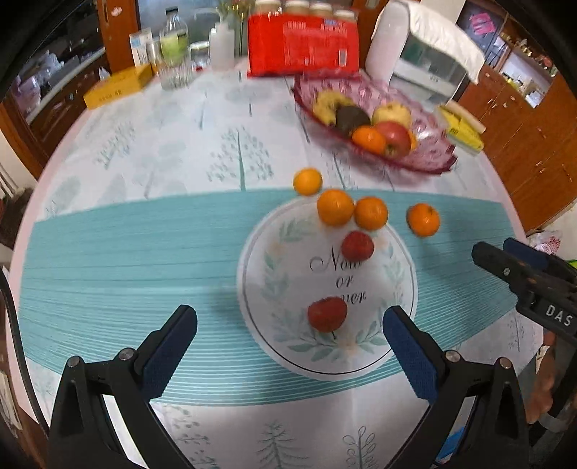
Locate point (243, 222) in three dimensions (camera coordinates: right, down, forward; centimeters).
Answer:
(-4.7, -2.5, 23.8)

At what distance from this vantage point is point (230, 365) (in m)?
0.177

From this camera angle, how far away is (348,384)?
0.180 meters

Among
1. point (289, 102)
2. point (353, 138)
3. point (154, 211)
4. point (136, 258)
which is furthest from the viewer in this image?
point (289, 102)

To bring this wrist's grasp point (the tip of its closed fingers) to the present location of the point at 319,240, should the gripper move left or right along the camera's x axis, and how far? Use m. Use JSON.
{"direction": "right", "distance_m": 0.036}

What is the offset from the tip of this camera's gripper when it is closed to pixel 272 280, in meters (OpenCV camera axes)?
(-0.014, 0.000, 0.085)

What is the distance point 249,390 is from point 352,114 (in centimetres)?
35.6

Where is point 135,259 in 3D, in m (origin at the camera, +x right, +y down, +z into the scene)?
(-0.167, 0.016, 0.204)

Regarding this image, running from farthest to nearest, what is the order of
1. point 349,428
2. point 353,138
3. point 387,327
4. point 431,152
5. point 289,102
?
point 289,102
point 431,152
point 353,138
point 349,428
point 387,327

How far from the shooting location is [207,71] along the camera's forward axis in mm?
395

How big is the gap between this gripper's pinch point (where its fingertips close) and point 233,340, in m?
0.092

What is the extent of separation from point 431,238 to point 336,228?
5.74 inches

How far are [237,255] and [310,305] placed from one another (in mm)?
88

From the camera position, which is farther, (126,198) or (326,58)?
(326,58)

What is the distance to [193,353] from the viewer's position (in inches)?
6.94

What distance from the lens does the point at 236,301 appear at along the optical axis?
20.3 centimetres

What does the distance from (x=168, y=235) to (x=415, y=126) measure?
43.6 centimetres

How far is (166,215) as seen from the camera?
9.03 inches

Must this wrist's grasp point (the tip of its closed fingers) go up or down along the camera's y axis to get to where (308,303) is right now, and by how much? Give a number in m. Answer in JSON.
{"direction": "down", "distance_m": 0.023}

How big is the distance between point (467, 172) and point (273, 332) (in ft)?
1.668

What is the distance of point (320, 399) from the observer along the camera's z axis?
17.2cm

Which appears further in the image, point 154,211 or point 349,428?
point 154,211

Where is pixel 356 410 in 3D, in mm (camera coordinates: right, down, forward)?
(69, 166, 169)

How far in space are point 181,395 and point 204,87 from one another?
51.9 cm

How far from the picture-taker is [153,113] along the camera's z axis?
1.014 feet

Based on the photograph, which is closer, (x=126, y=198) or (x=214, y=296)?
(x=214, y=296)

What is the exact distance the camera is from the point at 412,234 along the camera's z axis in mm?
260
